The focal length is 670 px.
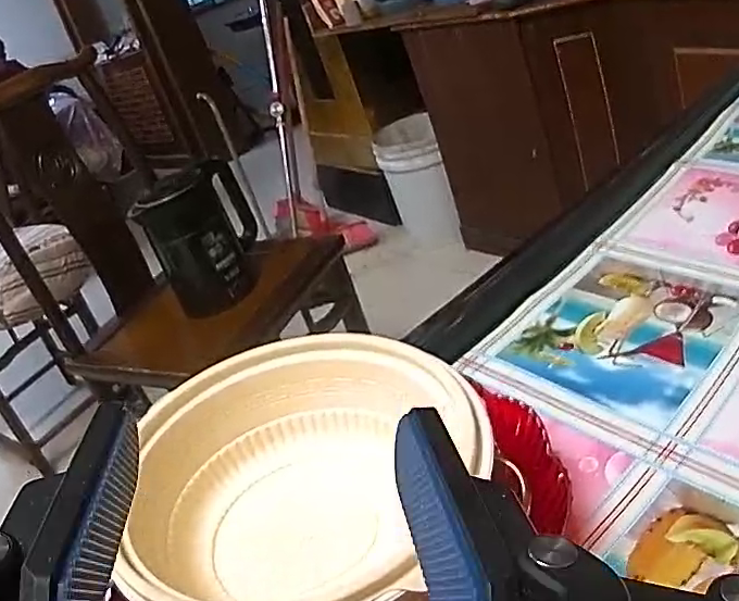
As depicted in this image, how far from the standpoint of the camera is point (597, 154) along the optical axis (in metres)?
1.581

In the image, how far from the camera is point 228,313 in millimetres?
1125

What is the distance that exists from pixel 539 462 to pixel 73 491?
0.223 meters

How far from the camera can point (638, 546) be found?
262 millimetres

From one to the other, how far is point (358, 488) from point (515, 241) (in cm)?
166.8

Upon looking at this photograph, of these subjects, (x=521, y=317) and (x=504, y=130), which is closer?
(x=521, y=317)

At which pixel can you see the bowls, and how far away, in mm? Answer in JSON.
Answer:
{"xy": [280, 489], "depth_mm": 277}

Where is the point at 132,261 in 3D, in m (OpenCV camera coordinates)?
(-0.461, -0.075, 1.248)

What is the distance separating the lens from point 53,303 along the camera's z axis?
109.5 centimetres

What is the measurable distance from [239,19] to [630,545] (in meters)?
4.648

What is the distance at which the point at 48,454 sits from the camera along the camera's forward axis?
1715mm

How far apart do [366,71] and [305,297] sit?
123.7 centimetres

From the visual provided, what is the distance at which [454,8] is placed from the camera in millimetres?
1570

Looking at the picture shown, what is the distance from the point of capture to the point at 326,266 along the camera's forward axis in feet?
3.918

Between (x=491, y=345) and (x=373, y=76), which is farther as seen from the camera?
(x=373, y=76)

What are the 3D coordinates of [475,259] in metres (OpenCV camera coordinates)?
(0.319, -0.121, 1.995)

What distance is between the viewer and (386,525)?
246 mm
